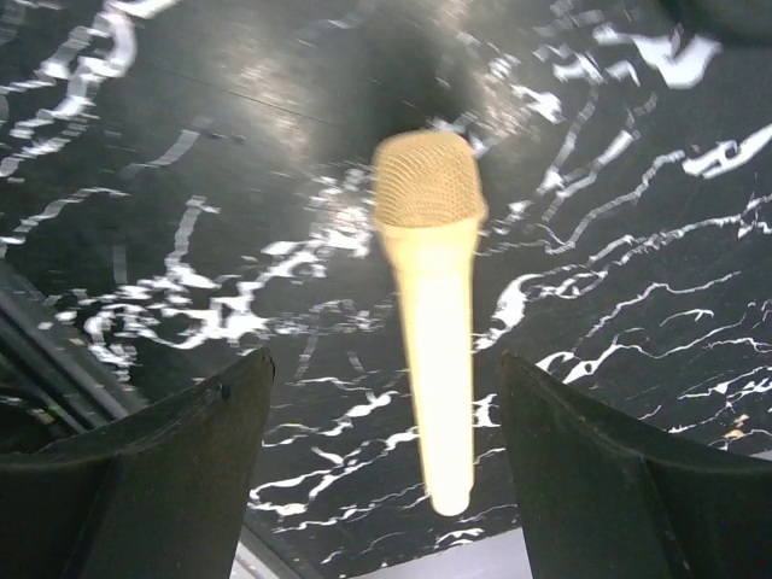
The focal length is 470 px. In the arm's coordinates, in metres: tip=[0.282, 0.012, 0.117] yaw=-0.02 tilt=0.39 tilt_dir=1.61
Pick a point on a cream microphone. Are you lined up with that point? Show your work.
Cream microphone: pixel (430, 204)
Spot straight below the gripper: (388, 238)
Offset right in the image ≈ 0.017 m
Offset up in the image ≈ 0.028 m
Image right, in the arm's axes = (cos(yaw), sin(yaw)) = (cos(-0.02), sin(-0.02)) = (1.000, -0.020)
Image up, in the arm's axes = (-sin(yaw), cos(yaw)) = (0.020, 1.000)
Move = offset right * image right + offset up * image up = 0.017 * (1.000, -0.020) + 0.028 * (0.020, 1.000) = (0.018, 0.028) m
Target = tip + move = (0.282, 0.012) + (0.018, 0.028) = (0.300, 0.040) m
Distance to move = sqrt(0.018^2 + 0.028^2) = 0.033 m
Lined up (within 0.02 m)? 0.033 >= 0.02, so no
